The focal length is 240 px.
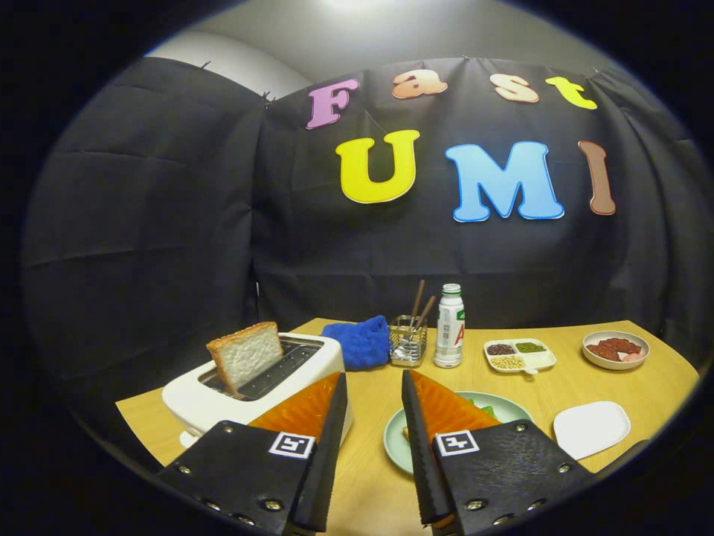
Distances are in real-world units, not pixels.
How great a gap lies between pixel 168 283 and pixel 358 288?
0.688m

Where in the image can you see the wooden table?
[371,461]

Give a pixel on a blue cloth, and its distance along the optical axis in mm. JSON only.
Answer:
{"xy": [359, 342], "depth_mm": 501}

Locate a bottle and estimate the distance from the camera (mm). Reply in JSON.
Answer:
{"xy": [450, 327], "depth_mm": 439}

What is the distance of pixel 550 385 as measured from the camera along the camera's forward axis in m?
0.295

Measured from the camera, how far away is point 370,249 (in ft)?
2.597

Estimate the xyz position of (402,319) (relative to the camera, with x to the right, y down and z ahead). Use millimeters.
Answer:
(106, 139, 553)

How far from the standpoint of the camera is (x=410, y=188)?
727 mm

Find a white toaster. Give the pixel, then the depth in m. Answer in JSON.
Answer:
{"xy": [251, 386], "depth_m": 0.200}

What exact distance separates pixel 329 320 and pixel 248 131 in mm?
1067

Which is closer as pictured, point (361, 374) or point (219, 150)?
point (361, 374)

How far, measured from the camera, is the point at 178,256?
70.2 centimetres

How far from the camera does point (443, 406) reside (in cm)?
9.2

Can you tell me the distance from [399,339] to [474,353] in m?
0.199

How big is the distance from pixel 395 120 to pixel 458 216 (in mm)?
486

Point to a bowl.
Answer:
[616,348]

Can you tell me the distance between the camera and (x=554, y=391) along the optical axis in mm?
274

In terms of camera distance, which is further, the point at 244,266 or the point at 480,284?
the point at 244,266

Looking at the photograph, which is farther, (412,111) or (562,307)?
(412,111)

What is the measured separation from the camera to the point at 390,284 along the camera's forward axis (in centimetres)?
76.7

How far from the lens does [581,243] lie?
0.494 m

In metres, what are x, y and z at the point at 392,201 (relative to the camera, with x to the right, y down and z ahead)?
(0.111, -0.247, 0.754)

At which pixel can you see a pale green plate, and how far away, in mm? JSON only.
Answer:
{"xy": [396, 447], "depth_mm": 224}
